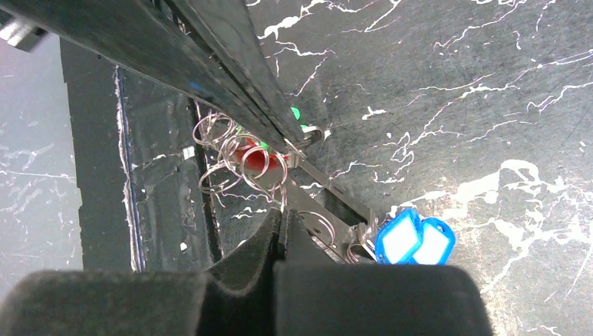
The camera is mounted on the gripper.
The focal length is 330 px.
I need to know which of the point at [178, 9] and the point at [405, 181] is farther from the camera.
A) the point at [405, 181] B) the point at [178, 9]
A
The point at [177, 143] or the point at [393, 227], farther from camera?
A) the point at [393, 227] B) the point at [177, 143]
B
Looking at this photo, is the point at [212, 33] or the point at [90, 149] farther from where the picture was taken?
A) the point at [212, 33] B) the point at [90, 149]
B
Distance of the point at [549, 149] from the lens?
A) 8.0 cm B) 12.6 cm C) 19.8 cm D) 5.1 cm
C
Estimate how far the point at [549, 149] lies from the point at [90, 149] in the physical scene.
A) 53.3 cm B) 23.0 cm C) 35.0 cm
C
